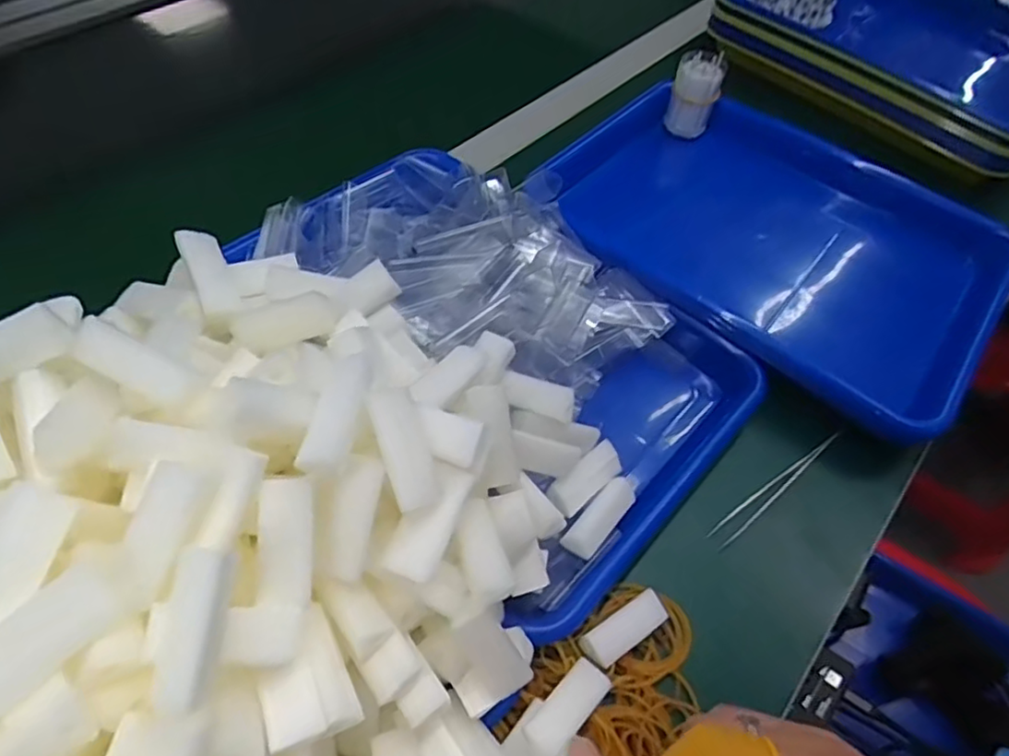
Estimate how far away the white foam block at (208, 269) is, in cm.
31.1
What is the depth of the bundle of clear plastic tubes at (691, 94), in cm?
57.5
